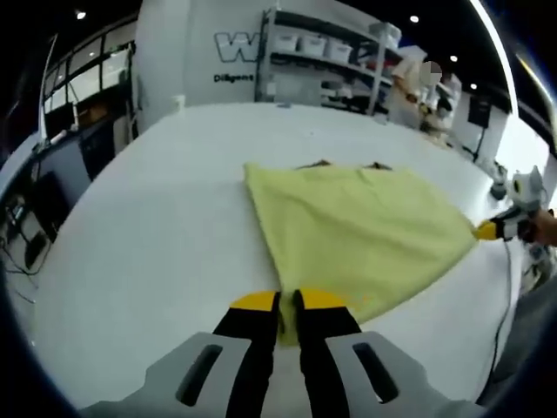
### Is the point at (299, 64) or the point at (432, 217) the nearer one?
The point at (432, 217)

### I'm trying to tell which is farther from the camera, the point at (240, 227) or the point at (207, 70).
The point at (207, 70)

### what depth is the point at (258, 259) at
149 mm

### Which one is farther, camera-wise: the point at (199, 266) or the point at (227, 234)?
The point at (227, 234)

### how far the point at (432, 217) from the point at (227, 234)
279 mm

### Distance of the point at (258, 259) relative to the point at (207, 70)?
2661 mm

